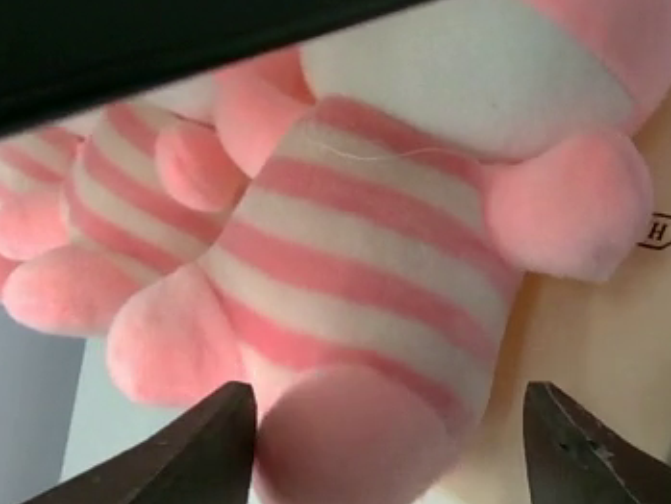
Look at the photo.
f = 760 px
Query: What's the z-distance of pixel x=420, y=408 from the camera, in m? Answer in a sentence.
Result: The estimated depth of pixel x=420, y=408 from the camera is 0.16 m.
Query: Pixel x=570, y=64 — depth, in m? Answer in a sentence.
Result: Looking through the camera, pixel x=570, y=64 is about 0.16 m away.
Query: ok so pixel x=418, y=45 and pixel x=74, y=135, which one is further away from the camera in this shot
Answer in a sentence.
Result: Between pixel x=418, y=45 and pixel x=74, y=135, the one lying at greater depth is pixel x=74, y=135.
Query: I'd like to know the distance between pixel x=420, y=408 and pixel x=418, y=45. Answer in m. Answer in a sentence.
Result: The distance from pixel x=420, y=408 to pixel x=418, y=45 is 0.08 m.
